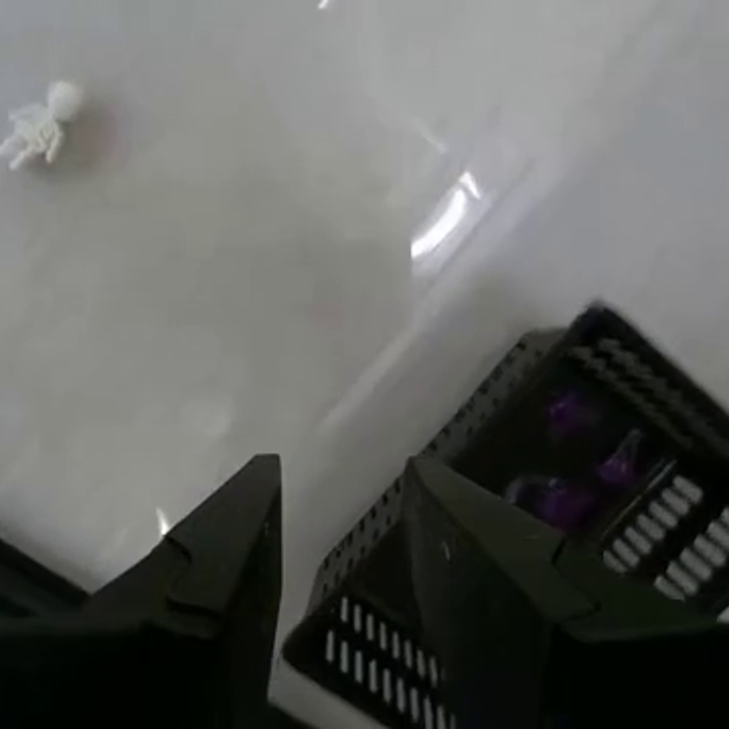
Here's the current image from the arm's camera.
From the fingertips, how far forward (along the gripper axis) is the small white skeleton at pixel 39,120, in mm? About 138 mm.
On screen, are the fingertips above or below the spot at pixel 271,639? The fingertips appear above the spot at pixel 271,639 in the photo.
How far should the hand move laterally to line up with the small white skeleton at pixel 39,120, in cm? Should be 9.4 cm to the left.
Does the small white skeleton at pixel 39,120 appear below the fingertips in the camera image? No.
